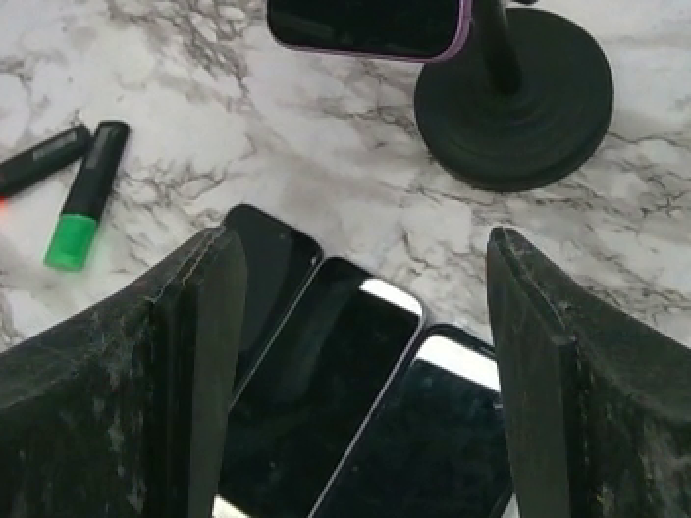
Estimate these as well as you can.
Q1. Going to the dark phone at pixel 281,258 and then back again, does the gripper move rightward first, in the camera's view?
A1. no

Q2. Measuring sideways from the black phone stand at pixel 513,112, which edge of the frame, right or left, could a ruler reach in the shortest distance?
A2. right

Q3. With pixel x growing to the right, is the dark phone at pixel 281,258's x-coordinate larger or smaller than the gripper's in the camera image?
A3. smaller

